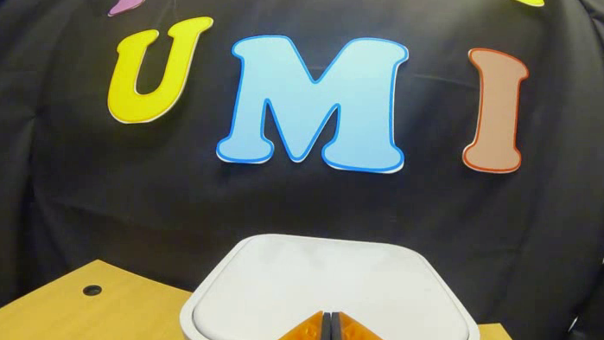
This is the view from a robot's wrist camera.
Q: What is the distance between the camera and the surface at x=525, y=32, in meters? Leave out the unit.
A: 0.416
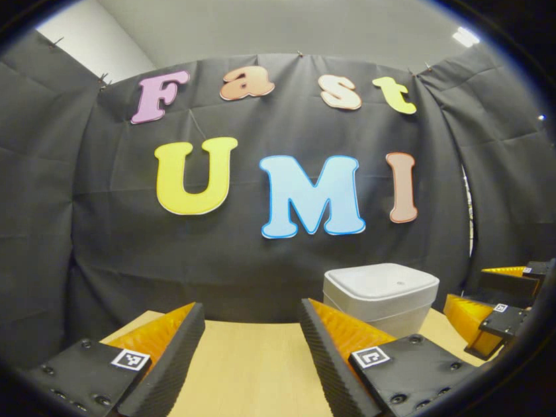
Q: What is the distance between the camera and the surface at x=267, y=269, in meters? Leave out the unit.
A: 0.758
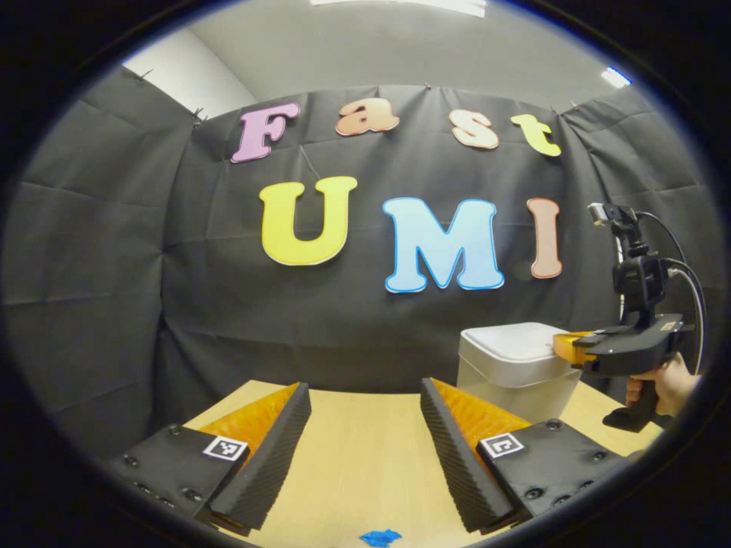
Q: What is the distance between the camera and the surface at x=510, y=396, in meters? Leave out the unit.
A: 0.279
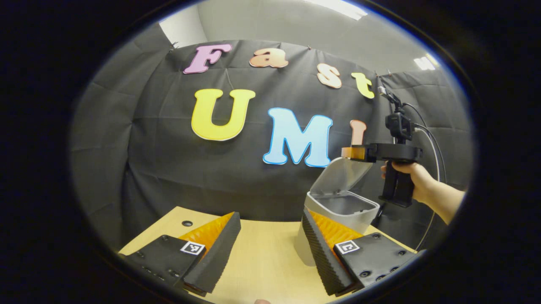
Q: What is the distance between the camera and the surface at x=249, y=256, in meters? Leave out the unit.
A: 0.394
